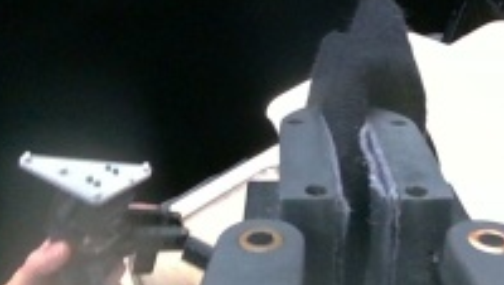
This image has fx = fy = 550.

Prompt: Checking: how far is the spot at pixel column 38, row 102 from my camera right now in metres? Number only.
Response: 1.31

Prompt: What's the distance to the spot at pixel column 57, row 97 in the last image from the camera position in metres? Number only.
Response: 1.32

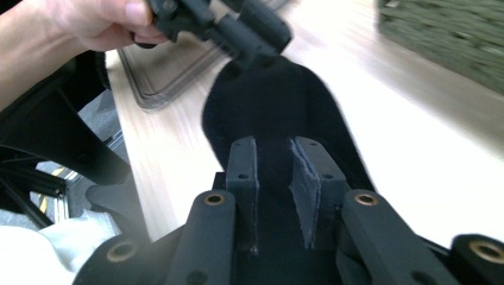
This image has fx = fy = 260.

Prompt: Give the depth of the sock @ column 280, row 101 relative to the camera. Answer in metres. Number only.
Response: 0.16

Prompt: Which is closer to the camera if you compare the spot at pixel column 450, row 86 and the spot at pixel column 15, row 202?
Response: spot at pixel column 450, row 86

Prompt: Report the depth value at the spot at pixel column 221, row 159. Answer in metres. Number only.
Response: 0.17

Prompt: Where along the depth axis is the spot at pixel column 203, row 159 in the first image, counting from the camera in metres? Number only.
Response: 1.54

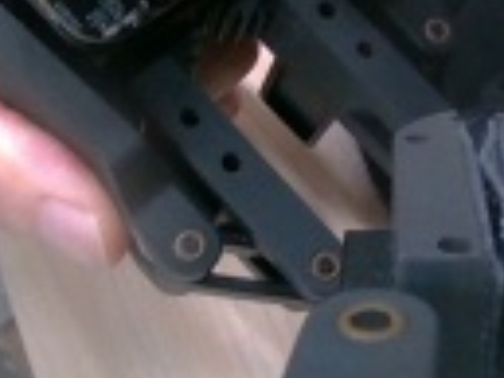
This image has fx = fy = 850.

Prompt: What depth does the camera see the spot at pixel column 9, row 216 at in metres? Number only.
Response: 0.15

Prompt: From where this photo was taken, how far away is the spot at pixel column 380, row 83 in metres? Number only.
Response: 0.16

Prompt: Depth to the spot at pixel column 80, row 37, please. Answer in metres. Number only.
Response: 0.14

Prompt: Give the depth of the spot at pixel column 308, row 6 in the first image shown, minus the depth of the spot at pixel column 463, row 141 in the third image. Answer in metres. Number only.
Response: 1.39

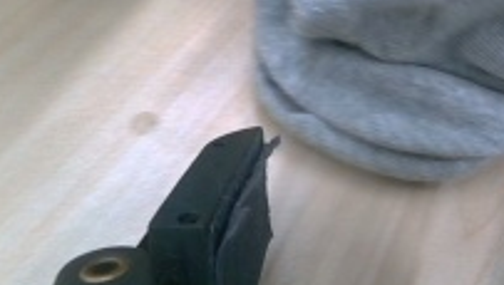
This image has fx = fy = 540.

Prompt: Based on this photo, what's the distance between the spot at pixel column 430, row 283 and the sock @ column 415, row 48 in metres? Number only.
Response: 0.05

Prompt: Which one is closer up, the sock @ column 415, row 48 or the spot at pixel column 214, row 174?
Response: spot at pixel column 214, row 174

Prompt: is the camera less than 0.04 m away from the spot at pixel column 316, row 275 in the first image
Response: No

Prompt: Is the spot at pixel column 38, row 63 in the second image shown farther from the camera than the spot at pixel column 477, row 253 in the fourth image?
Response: Yes

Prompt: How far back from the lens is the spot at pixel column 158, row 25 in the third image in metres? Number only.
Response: 0.15

